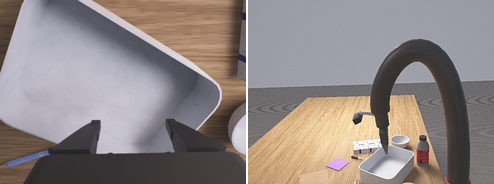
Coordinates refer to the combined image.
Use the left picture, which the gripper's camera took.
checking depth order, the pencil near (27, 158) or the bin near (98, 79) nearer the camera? The closer one is the bin.
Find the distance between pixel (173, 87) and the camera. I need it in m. The depth is 0.257 metres.
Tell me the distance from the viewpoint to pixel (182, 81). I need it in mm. Pixel (182, 81) sits about 253 millimetres away.
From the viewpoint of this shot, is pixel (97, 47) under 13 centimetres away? no
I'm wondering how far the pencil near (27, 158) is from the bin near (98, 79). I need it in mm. approx 179 millimetres
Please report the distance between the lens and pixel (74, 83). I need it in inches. Estimated at 9.7 inches.
